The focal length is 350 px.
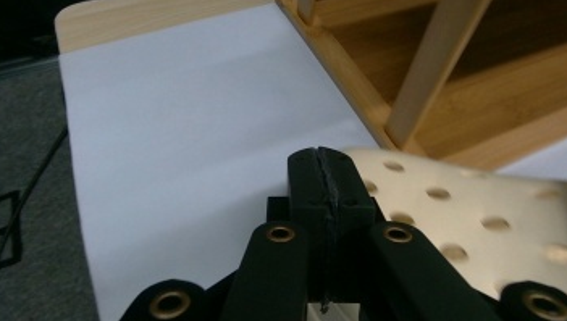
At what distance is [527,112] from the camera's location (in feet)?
0.84

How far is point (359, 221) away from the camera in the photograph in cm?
7.8

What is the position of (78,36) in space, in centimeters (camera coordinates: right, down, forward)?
(-17.1, -10.4, 28.9)

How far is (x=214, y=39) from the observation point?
0.956ft

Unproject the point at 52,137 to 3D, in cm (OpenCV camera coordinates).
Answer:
(-67.2, -6.6, 101.8)

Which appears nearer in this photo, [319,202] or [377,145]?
[319,202]

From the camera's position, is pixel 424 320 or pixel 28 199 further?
pixel 28 199

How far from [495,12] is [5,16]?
1412 mm

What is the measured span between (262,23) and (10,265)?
892 mm

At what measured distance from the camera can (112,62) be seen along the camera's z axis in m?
0.28

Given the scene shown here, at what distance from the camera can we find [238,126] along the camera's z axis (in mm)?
245

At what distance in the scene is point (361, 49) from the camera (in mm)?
284

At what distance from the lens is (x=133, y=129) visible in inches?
9.53

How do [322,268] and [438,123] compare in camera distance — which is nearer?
[322,268]

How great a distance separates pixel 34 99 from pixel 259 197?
1.18 m

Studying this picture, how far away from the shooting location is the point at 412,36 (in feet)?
0.97

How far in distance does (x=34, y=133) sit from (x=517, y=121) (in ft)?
3.89

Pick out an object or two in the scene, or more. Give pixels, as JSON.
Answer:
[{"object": "cable", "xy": [20, 202]}]
